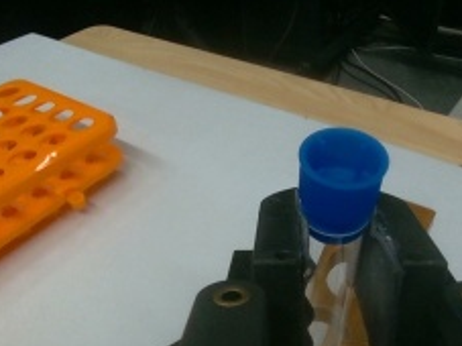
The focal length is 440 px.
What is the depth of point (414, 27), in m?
1.680
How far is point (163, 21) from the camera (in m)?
1.557
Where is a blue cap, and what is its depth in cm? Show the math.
Location: (342, 155)
Edges: (300, 185), (379, 185)
Size in pixels = 379 - 300 = 79 px
Physical size ≈ 1.3 cm
Distance from the camera = focal length * physical size / size in pixels = 440 * 1.3 / 79 = 7.2 cm
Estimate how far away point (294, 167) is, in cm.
34.0
